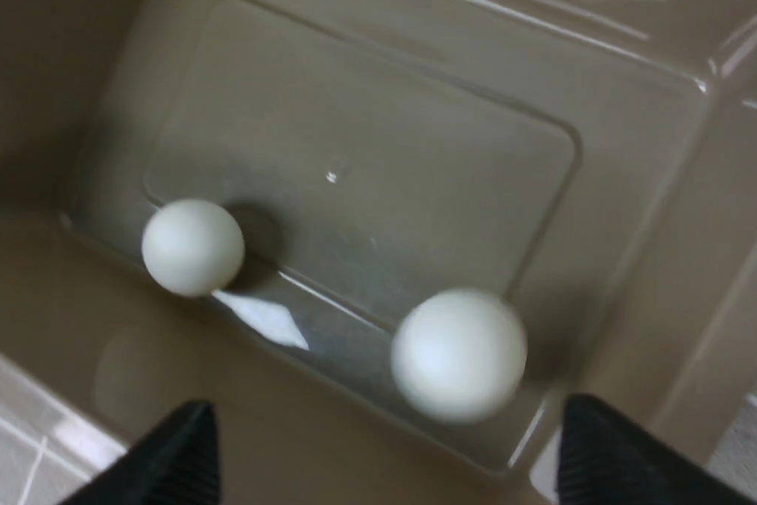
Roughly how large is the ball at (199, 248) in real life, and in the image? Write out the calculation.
Real size ≈ 3.9 cm
Edge pixels: (141, 248), (244, 248)
Apparent size = 244 − 141 = 103 px
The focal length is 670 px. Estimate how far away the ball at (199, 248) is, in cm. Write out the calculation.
Depth = focal length × real size ÷ apparent size = 670 × 3.9 ÷ 103 = 25.4 cm
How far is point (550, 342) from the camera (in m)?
0.249
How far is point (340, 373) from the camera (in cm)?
27.5
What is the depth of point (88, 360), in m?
0.228
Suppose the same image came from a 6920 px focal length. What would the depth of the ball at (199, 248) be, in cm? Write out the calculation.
Depth = focal length × real size ÷ apparent size = 6920 × 3.9 ÷ 103 = 262.0 cm
